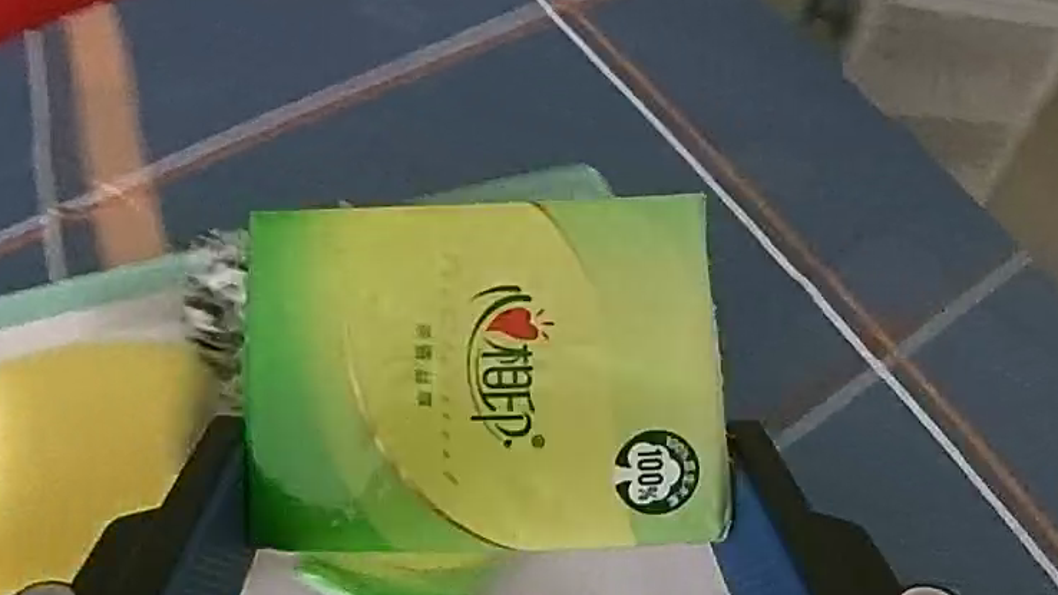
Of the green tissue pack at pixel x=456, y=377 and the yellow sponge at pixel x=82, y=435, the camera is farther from the yellow sponge.
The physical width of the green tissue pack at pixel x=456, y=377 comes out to 6cm.
